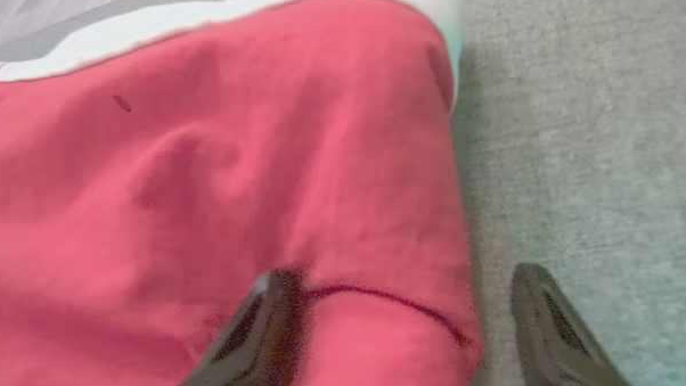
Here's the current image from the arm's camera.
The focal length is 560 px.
Of pixel (x=342, y=98) and pixel (x=70, y=84), the one with the larger depth is pixel (x=70, y=84).
From where the picture was taken, pixel (x=522, y=267) is about 96mm away.
The range from the camera to pixel (x=193, y=268) is 100mm.
The camera's distance to pixel (x=234, y=158) comes out to 104mm.
